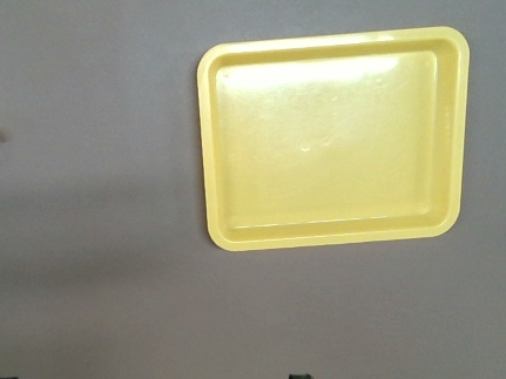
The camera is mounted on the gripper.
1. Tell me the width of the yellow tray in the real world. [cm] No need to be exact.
33 centimetres
